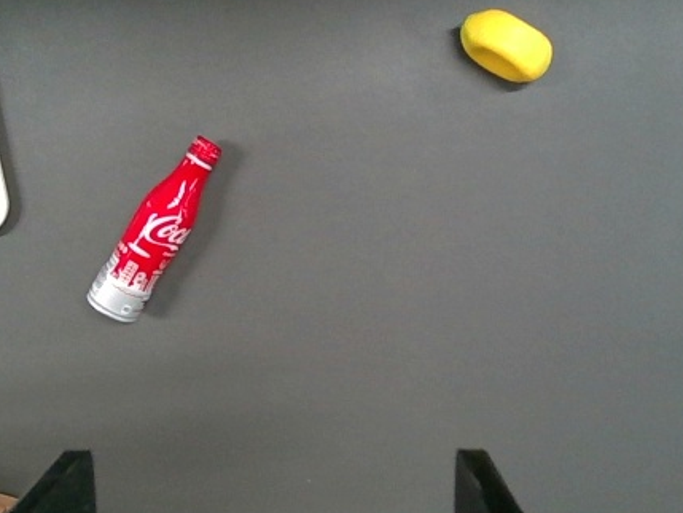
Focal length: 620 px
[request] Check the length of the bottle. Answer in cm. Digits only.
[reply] 19.2
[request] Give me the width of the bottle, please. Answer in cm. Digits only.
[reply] 5.2
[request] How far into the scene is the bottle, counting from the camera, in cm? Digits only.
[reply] 56.7
